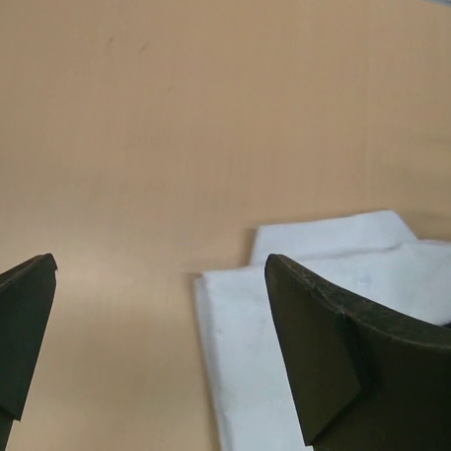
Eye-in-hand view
With respect to the fingers, the white cloth at [432, 280] is located on the right.
The along-axis distance from the fingertips to the white cloth at [432, 280] works out to 4.4 inches.
